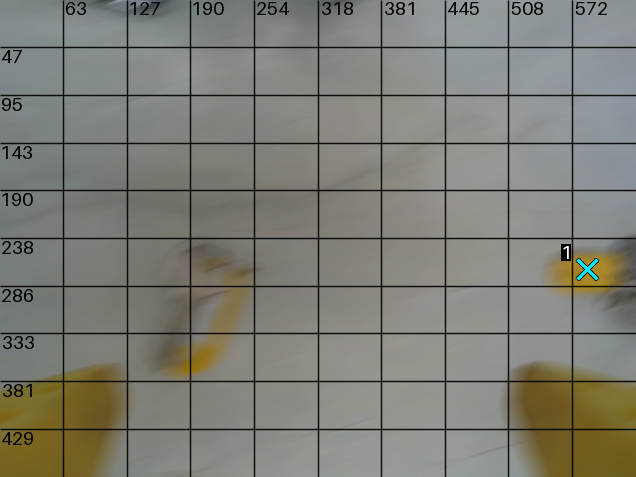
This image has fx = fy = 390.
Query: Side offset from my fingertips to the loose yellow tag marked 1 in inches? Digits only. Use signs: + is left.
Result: -6.2
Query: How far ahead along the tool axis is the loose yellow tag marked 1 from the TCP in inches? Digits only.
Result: 4.9
